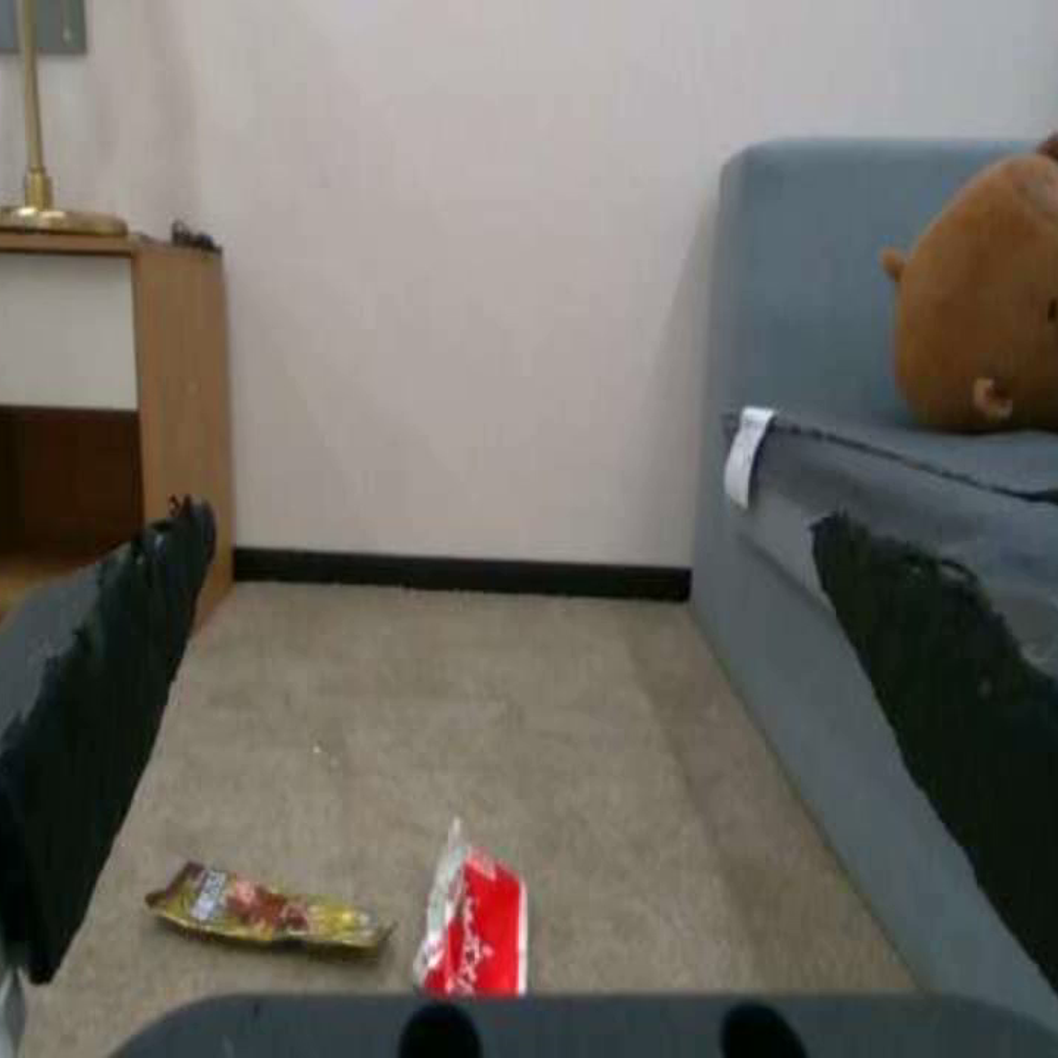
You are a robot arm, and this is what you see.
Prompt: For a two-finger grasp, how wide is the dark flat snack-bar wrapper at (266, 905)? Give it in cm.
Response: It measures about 4.7 centimeters.

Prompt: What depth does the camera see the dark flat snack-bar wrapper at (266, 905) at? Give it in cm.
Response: It's 62.6 centimeters away.

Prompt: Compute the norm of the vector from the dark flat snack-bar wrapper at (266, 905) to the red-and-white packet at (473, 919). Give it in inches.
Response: Approximately 7.2 inches.

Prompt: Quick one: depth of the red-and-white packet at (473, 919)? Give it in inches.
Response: The camera is 23.6 inches from the red-and-white packet at (473, 919).

